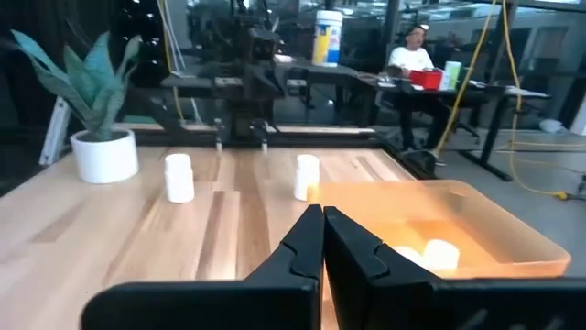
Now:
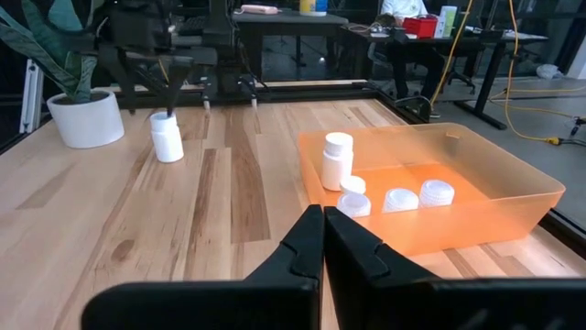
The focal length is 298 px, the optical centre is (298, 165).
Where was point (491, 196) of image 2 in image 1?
[498, 259]
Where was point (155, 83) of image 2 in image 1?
[171, 124]
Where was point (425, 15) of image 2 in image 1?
[431, 68]
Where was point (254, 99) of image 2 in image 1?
[264, 144]
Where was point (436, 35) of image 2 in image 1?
[441, 87]
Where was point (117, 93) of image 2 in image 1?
[135, 131]
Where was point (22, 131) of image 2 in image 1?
[42, 163]
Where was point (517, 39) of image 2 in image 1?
[520, 95]
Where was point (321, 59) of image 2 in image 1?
[330, 102]
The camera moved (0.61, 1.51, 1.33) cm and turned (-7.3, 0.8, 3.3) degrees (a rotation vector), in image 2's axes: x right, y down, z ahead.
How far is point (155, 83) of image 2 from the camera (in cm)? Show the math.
In image 1: (171, 124)
Lens distortion: small
Without the rotation = (171, 124) rotated by (7.3, -0.8, -3.3) degrees = (159, 92)
Disparity in y = 92 − 83 = 9 px, too small to triangulate
Depth by eye ≈ 68.0 cm
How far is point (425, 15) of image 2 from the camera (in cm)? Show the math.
In image 1: (431, 68)
Lens distortion: small
Without the rotation = (431, 68) rotated by (7.3, -0.8, -3.3) degrees = (426, 17)
Disparity in y = 17 − 15 = 2 px, too small to triangulate
Depth by eye ≈ 247.6 cm
